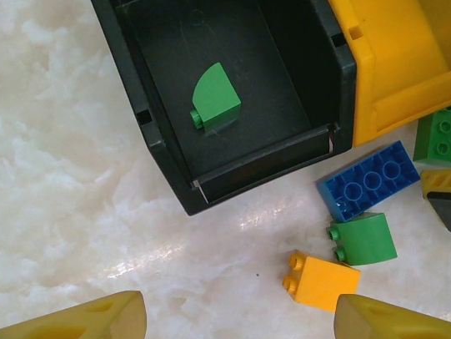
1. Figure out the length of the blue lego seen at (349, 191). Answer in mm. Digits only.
67
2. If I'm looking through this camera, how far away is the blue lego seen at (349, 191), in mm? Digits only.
234
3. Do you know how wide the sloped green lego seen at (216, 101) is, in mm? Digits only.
28
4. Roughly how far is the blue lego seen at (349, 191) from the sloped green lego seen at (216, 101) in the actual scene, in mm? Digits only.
113
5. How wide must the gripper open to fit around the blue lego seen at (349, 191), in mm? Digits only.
32
